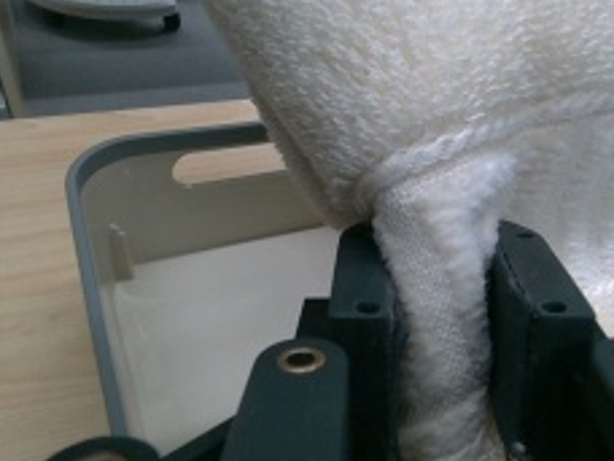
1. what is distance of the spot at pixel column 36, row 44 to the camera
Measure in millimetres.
From the lens, the spot at pixel column 36, row 44 is about 1752 millimetres away.
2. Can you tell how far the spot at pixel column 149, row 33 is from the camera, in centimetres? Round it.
The range from the camera to the spot at pixel column 149, row 33 is 187 centimetres.
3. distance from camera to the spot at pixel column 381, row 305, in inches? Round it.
The spot at pixel column 381, row 305 is at a depth of 3 inches.
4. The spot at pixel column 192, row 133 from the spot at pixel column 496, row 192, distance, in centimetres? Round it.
The spot at pixel column 192, row 133 and the spot at pixel column 496, row 192 are 27 centimetres apart.
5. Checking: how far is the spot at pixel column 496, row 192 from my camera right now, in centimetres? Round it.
From the lens, the spot at pixel column 496, row 192 is about 10 centimetres away.
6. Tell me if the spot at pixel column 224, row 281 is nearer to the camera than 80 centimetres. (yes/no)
yes
